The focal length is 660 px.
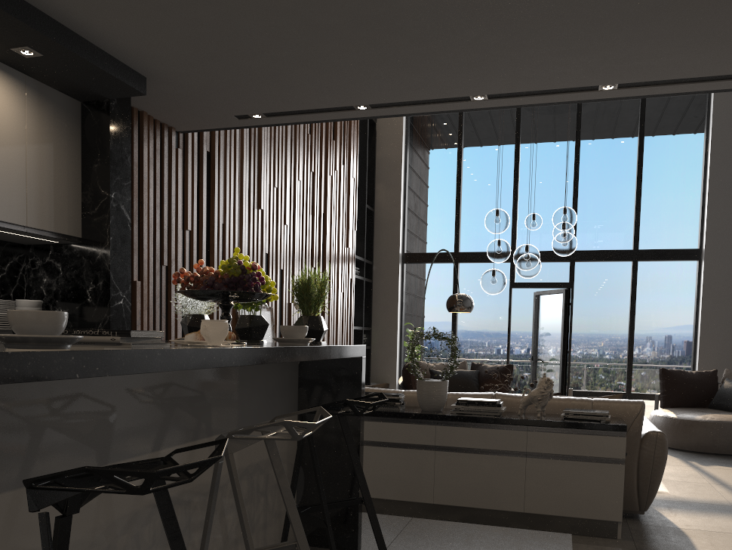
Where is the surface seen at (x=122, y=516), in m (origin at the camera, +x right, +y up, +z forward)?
(-0.66, -0.64, 1.70)

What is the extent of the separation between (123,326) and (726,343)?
26.7 ft

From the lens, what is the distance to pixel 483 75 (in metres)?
3.89

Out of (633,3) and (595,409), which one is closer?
(633,3)

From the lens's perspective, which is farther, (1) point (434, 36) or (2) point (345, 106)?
(2) point (345, 106)

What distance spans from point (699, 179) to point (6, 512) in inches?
396

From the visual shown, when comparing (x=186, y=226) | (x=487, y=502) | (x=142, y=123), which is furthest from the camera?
(x=186, y=226)

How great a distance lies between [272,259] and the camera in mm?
6548

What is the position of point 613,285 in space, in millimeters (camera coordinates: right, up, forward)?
(3618, -169, 9772)

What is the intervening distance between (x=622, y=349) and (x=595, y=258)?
138 centimetres

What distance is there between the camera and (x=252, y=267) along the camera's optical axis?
2.48m

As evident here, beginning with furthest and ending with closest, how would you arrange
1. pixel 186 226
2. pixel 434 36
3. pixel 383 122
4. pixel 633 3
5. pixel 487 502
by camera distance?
pixel 383 122
pixel 186 226
pixel 487 502
pixel 434 36
pixel 633 3

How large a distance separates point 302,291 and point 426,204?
26.7 feet

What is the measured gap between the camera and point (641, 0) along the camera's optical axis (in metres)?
3.05

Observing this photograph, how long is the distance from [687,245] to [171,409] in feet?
30.2

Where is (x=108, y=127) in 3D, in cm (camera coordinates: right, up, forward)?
(-152, 86, 408)

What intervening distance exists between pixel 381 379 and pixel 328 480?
7.57 m

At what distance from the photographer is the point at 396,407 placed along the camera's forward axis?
4.38 metres

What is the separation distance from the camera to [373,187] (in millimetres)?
10635

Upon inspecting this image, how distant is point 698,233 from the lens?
954cm

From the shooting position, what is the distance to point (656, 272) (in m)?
9.63

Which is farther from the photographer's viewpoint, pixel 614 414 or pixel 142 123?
pixel 142 123

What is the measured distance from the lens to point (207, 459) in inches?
45.5
